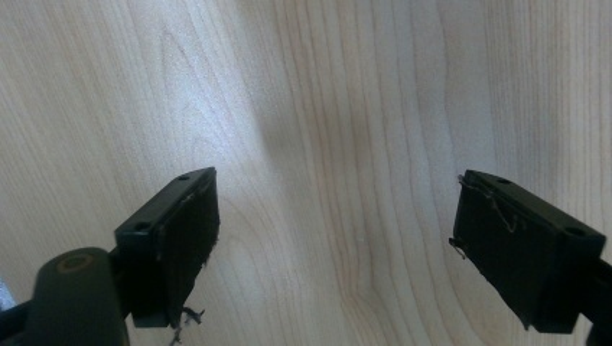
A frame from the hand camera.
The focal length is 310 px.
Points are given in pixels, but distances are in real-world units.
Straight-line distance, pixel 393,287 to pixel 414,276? Roughly 1.3 centimetres
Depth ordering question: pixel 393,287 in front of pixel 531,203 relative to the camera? Nope
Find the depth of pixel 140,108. Roughly 13.9 centimetres
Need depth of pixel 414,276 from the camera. Roughly 16.2 centimetres
